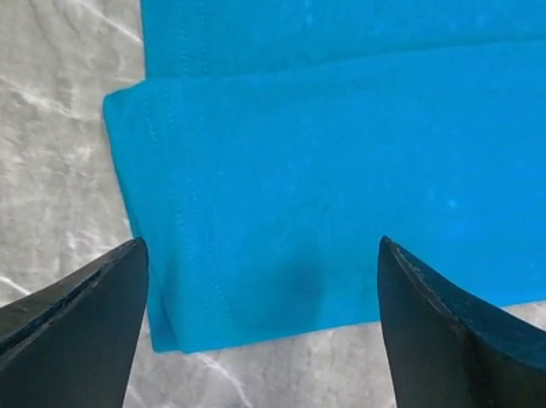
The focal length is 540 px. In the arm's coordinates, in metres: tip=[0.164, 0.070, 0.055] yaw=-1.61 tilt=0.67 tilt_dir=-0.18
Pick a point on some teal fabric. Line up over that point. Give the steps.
Teal fabric: pixel (442, 58)
Where the gripper would land: (250, 208)
Offset right in the picture ≈ 0.069 m
Offset up in the picture ≈ 0.054 m
Picture right, in the arm's axes = (cos(yaw), sin(yaw)) = (cos(-1.61), sin(-1.61)) = (-0.039, -0.999)
Picture up, in the arm's axes = (-sin(yaw), cos(yaw)) = (0.999, -0.039)
Move = offset right × picture right + offset up × picture up = 0.069 × (-0.039, -0.999) + 0.054 × (0.999, -0.039) = (0.051, -0.071) m
Goal = tip + move = (0.164, 0.070) + (0.051, -0.071) = (0.215, -0.001) m
Distance to move = √(0.051² + (-0.071)²) = 0.087 m
Lined up to begin with (within 0.02 m)? 0.087 ≥ 0.02, so no
